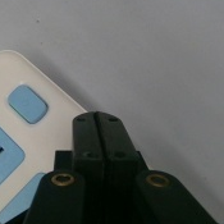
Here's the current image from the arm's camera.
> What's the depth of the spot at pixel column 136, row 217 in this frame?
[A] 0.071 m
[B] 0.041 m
A
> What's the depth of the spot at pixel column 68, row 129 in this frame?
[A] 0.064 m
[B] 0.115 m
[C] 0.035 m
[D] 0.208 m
B
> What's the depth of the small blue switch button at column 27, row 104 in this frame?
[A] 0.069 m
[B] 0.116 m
B
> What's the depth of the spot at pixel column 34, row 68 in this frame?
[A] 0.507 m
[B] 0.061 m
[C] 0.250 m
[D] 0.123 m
D
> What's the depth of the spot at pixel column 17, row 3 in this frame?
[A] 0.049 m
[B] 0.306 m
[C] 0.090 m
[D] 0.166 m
D
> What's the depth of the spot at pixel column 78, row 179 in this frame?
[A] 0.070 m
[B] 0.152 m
A
